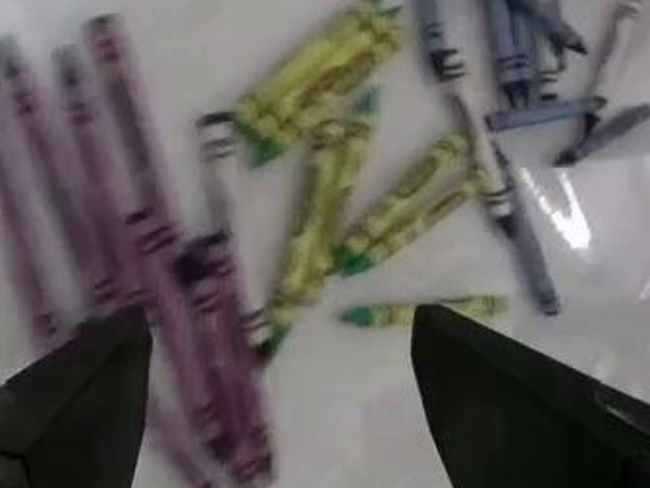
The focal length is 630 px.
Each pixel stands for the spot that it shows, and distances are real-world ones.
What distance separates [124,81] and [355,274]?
11.9 cm

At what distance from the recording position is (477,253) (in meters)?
0.31

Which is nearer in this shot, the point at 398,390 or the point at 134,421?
the point at 134,421

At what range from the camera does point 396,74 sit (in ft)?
0.88

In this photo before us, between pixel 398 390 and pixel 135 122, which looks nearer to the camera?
pixel 135 122

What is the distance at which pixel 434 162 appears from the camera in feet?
0.91

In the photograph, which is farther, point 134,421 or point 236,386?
point 236,386

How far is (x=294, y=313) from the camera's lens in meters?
0.23

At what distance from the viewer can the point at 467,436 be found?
92 millimetres

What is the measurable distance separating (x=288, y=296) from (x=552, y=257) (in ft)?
0.60

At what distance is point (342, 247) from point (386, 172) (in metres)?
0.04

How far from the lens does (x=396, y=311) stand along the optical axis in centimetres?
26.5

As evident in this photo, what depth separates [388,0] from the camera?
266 millimetres

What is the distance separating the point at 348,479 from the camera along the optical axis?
25.3 cm

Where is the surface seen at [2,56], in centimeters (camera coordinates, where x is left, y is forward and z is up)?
(8.8, 15.9, 5.2)

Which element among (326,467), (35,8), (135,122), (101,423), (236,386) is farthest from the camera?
(326,467)

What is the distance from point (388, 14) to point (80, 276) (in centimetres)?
16.6

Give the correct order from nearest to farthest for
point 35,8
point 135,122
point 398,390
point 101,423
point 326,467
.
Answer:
point 101,423 < point 35,8 < point 135,122 < point 326,467 < point 398,390

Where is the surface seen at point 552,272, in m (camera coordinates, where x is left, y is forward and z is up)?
(-0.118, 0.353, -0.015)

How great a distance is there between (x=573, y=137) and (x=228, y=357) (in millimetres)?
237

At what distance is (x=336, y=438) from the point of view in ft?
0.81

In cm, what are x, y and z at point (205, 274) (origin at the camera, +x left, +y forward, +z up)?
(4.0, 20.3, -1.0)

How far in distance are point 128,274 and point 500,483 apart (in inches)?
5.09
